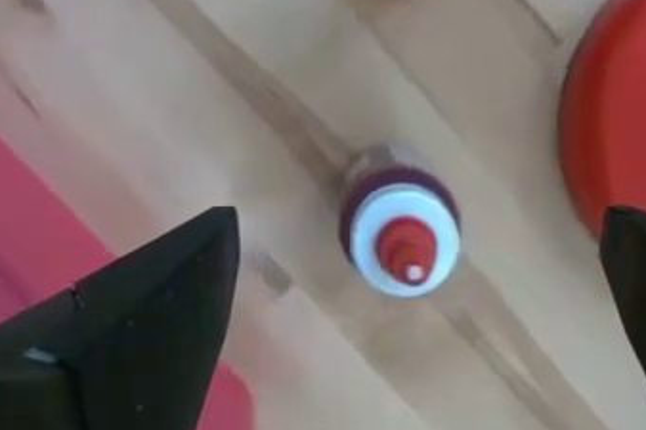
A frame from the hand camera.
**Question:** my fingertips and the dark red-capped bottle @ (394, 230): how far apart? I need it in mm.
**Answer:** My estimate: 45 mm.

